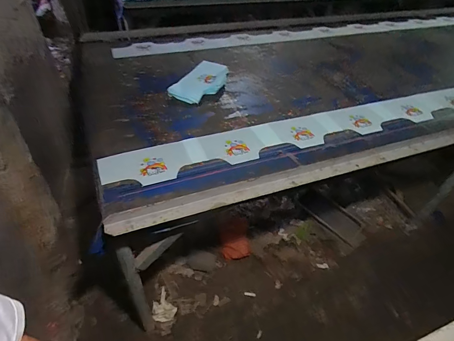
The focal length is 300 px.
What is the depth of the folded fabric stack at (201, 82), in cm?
133.4
